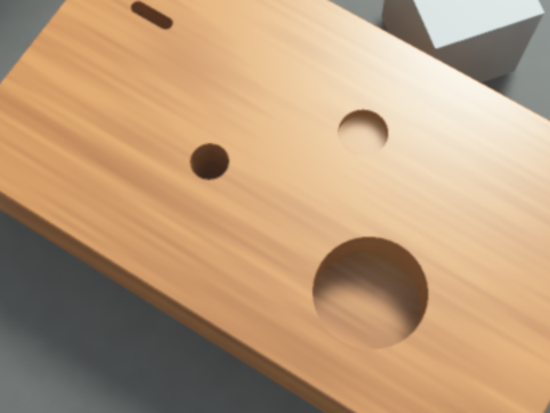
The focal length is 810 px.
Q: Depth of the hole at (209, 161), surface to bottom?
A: ~0.9 in
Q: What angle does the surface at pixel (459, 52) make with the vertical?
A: ~0°
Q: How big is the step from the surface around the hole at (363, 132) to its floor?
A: ~0.2 in
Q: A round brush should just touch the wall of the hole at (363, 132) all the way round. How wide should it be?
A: ~0.6 in
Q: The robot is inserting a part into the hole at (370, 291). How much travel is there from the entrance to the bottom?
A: ~0.7 in
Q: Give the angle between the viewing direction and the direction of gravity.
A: ~20°
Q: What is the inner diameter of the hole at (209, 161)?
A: ~0.5 in
